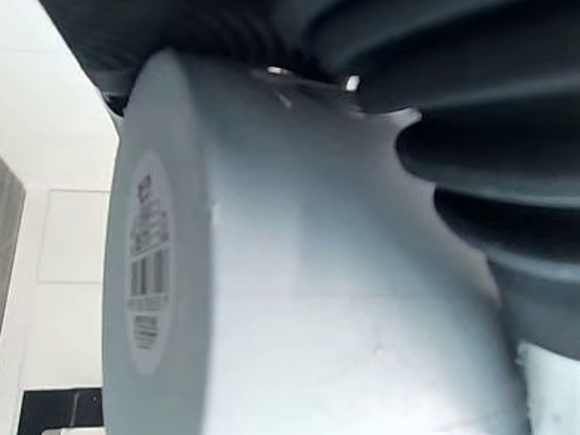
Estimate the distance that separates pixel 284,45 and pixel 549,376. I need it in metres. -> 0.069
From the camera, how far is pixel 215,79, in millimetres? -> 75
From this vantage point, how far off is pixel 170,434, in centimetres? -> 7.0
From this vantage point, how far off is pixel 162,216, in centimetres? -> 8.1
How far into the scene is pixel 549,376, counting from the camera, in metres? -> 0.066
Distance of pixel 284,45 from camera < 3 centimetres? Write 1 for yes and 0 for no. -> 0
